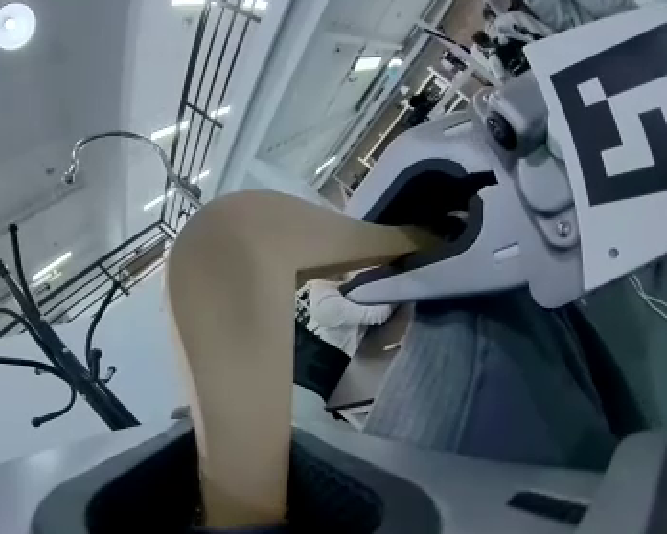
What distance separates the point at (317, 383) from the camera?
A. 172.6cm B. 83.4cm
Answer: A
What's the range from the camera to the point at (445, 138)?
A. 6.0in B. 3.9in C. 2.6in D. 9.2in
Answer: A
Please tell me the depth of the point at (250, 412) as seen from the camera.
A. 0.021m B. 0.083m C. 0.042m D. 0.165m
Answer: B
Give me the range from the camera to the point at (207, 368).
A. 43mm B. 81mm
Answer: B
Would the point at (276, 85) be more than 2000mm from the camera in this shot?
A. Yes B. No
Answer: A
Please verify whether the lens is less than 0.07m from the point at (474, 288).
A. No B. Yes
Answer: A
